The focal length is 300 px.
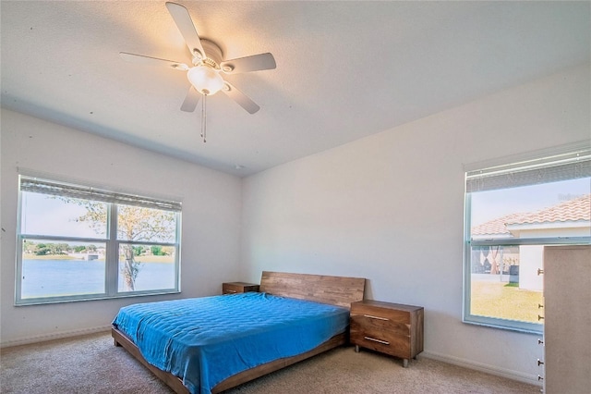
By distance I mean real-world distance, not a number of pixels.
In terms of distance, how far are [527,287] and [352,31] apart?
8.77 ft

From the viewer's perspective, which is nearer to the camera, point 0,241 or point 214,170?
point 0,241

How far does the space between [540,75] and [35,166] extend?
215 inches

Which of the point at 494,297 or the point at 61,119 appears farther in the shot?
the point at 61,119

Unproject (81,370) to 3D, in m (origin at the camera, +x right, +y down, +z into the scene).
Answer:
(-1.97, 1.59, 2.73)

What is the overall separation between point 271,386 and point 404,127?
307 centimetres

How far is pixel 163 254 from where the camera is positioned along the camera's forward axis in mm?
4812

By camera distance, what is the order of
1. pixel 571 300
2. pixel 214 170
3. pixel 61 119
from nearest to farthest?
pixel 571 300 → pixel 61 119 → pixel 214 170

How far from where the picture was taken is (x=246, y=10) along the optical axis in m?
1.91

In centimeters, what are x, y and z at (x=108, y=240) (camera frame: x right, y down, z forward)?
(-264, 62, 419)

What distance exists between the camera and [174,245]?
495 centimetres

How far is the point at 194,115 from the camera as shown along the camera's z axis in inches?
134

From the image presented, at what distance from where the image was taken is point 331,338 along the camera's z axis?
10.7 ft

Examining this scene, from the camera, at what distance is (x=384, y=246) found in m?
3.66

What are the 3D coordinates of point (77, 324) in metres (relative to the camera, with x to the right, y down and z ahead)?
(-2.80, 1.63, 3.79)

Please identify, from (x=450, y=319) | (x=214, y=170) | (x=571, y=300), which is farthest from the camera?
(x=214, y=170)

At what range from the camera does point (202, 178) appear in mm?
5348

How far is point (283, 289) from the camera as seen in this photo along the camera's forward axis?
15.4ft

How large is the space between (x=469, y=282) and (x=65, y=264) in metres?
4.82

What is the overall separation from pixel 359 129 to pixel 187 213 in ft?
10.4

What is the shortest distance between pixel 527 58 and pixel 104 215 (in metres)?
5.12

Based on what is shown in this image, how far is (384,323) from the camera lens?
3.09m

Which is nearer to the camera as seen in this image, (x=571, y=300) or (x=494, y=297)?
(x=571, y=300)
